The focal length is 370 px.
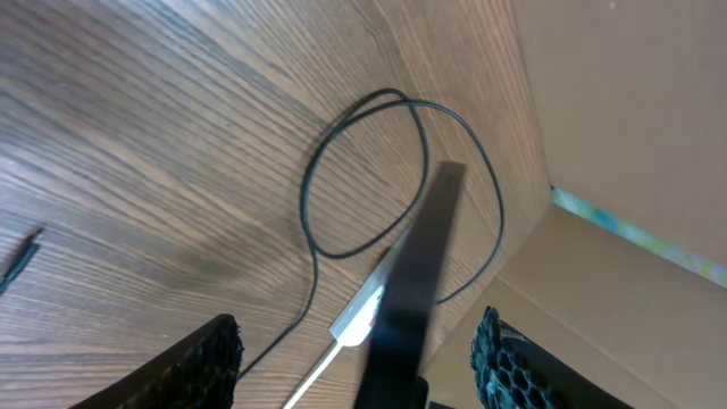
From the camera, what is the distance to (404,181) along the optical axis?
1.549 feet

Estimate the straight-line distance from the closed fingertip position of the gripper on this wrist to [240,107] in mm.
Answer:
251

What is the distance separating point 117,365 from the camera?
33.7 cm

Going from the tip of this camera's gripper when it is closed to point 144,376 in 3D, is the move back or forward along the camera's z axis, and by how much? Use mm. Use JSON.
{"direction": "back", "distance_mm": 32}

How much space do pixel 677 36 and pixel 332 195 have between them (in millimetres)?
367

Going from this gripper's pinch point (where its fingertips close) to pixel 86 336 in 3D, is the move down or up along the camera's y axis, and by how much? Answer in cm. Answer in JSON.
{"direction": "down", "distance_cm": 7.7}

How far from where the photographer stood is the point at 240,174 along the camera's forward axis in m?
0.32

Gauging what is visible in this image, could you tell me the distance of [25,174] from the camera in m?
0.23

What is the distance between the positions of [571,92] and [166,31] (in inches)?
19.28

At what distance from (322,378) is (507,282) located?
1.509 feet

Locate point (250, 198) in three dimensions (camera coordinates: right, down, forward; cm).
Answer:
(-10.6, -0.6, 34.2)

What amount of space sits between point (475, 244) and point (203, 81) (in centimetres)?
56.1

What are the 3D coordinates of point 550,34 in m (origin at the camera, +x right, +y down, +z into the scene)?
(0.224, -0.205, 0.441)

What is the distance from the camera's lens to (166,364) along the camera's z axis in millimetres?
67

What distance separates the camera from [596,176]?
2.087 feet

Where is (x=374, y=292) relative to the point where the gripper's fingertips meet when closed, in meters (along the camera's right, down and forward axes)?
(0.014, 0.086, 0.411)

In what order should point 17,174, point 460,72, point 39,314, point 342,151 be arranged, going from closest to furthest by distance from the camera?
1. point 17,174
2. point 39,314
3. point 342,151
4. point 460,72

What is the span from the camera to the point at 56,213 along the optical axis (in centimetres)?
25.1

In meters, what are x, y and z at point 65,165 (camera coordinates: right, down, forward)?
(-0.198, -0.026, 0.241)

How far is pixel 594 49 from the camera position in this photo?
416mm

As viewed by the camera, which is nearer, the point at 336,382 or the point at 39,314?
the point at 39,314

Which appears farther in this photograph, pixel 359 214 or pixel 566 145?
pixel 566 145

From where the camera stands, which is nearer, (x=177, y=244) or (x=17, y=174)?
(x=17, y=174)

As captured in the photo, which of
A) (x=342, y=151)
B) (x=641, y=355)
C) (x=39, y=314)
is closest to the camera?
(x=39, y=314)

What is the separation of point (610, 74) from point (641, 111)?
6.5 centimetres

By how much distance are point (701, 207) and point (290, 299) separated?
58.0cm

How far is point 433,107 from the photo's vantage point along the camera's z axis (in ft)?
1.41
